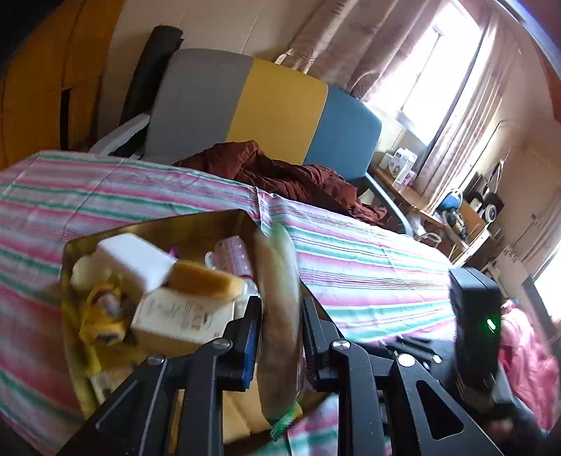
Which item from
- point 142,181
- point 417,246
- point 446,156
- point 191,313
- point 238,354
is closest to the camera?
point 238,354

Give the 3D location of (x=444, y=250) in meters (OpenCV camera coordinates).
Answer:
(1.678, 0.190, 1.742)

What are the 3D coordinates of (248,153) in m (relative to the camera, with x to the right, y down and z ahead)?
(-0.092, -0.217, 0.599)

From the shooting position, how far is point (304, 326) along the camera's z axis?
0.302ft

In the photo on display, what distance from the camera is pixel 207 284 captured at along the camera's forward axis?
194 millimetres

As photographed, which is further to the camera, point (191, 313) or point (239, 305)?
point (239, 305)

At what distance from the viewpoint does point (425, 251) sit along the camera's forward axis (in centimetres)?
68.6

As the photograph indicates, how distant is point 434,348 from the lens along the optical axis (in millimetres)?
141

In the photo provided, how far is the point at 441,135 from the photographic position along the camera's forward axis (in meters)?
1.192

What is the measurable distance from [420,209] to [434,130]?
0.826m

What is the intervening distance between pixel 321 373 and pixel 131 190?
0.437 metres

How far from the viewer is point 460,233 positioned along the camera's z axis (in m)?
1.428

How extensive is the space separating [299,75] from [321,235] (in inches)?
31.49

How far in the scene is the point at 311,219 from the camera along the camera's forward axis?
19.59 inches

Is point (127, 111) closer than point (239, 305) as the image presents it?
No

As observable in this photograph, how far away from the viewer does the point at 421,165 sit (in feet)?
4.701

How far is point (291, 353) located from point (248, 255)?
21.5cm

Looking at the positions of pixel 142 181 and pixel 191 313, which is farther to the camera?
pixel 142 181

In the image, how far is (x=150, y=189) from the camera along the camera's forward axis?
1.208 ft

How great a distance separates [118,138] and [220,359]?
0.777 m

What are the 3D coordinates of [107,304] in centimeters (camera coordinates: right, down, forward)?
(-16.5, 6.8, 14.7)

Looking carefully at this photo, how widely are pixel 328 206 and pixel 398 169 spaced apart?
96.8cm

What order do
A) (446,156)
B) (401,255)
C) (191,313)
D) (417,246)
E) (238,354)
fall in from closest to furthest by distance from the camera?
(238,354)
(191,313)
(401,255)
(417,246)
(446,156)
